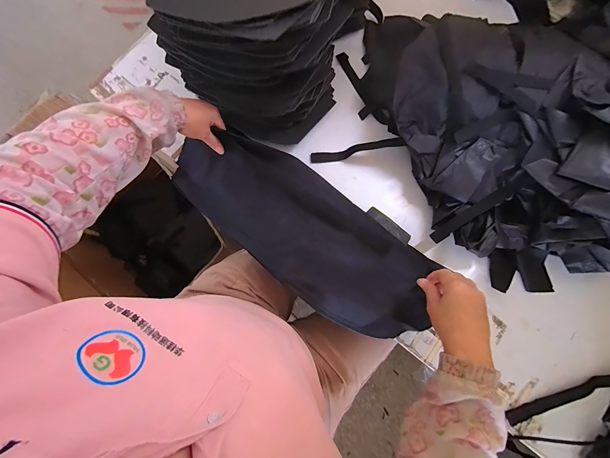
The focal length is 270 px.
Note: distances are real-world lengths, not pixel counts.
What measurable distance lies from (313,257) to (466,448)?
1.059 feet

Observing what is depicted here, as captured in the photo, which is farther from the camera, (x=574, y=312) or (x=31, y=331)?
(x=574, y=312)

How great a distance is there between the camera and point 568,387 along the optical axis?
47.1 cm

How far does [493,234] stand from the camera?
0.495m

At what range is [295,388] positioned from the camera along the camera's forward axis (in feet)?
0.947

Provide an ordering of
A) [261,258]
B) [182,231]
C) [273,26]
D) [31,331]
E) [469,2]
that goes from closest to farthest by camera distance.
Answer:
1. [31,331]
2. [273,26]
3. [261,258]
4. [469,2]
5. [182,231]

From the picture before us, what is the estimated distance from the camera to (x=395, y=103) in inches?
20.00

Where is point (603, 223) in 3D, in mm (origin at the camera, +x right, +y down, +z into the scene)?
(468, -8, 421)

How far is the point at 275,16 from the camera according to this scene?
1.124 feet

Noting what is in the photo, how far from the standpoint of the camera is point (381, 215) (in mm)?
502

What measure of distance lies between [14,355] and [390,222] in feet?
1.593

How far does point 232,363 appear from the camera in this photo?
0.894 feet

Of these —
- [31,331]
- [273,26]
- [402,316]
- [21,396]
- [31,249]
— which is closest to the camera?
[21,396]

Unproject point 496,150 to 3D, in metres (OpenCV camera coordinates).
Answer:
(0.338, -0.138, 0.474)

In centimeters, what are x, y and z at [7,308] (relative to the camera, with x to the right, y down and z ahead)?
(-21.6, 5.8, 19.6)

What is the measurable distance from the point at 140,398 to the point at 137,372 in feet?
0.074

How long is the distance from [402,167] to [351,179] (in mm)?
109

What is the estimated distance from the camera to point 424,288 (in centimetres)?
42.6

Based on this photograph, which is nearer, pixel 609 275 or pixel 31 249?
pixel 31 249

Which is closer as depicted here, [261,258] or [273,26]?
[273,26]

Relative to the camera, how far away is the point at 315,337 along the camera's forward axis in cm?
54.9

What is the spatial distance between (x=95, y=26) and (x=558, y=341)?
2.166m

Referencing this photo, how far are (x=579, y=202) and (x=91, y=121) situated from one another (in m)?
0.701
